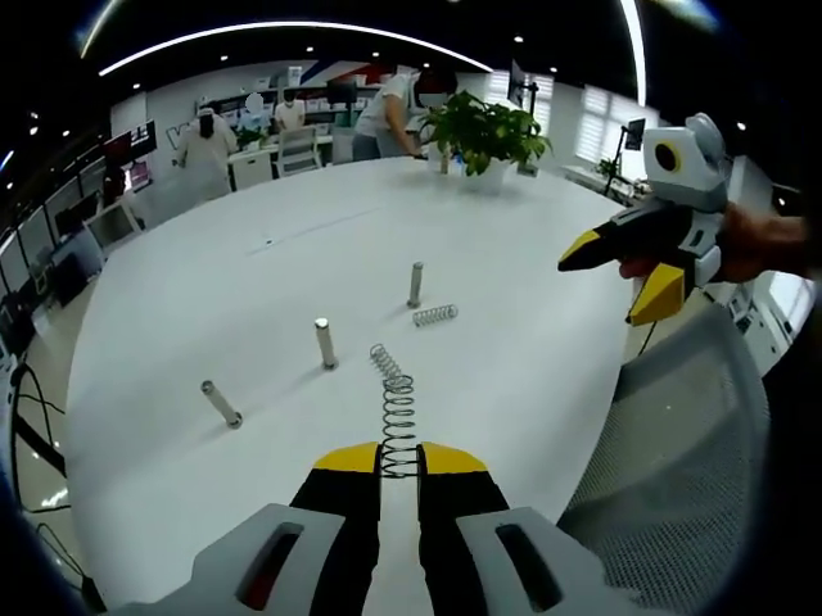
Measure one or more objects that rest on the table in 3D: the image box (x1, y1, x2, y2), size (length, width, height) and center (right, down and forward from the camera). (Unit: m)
- metal bolt: [200, 380, 243, 429]; [0.015, 0.010, 0.058]; [-0.157, 0.082, 0.177] m
- metal bolt: [315, 317, 338, 371]; [0.013, 0.010, 0.058]; [-0.078, 0.036, 0.240] m

